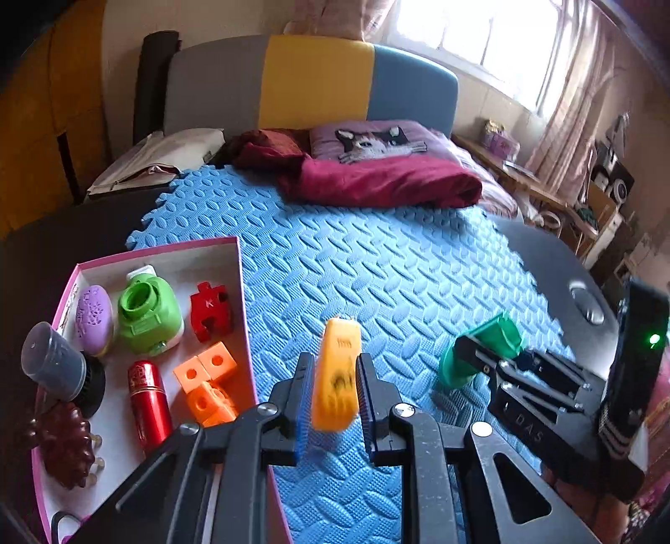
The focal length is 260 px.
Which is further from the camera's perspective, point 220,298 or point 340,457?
point 220,298

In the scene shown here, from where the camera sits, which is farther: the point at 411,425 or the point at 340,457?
the point at 340,457

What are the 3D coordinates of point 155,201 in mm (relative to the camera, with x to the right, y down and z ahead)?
(-265, -137, 300)

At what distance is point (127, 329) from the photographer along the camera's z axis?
13.2 cm

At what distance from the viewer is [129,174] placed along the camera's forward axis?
39.8 centimetres

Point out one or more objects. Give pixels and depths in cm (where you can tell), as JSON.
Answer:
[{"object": "red cylinder", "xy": [149, 402], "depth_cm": 11.7}, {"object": "pink-rimmed box", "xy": [159, 251], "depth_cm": 19.4}, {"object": "green round toy", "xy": [147, 314], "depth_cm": 14.0}, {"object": "blue foam mat", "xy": [377, 268], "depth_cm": 26.0}, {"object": "red puzzle block", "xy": [208, 310], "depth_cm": 17.6}, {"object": "grey capped brush", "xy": [59, 368]}]

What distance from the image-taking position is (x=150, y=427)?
108 millimetres

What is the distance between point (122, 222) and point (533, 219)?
138.7cm

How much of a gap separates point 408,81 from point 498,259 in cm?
80.2

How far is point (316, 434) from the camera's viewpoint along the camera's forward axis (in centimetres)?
14.9

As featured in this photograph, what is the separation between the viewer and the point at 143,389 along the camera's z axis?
12.0 cm

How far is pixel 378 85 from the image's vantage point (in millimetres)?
680

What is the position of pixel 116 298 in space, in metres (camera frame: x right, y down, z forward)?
(-0.203, 0.006, 0.179)

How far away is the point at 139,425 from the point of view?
107 mm

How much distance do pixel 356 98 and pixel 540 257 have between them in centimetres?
76.0

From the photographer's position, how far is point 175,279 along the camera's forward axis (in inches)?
8.07

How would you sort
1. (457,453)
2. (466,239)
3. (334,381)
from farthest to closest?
1. (466,239)
2. (334,381)
3. (457,453)

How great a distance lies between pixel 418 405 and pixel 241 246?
8.67 inches
